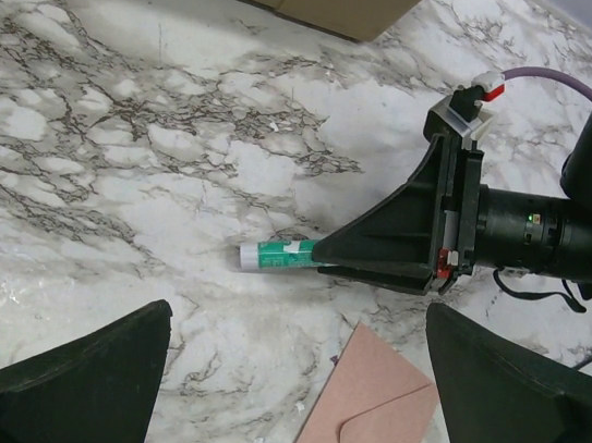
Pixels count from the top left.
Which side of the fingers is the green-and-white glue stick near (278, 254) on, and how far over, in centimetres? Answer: left by 2.1
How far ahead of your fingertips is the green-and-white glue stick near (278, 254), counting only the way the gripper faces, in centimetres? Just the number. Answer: 11.5
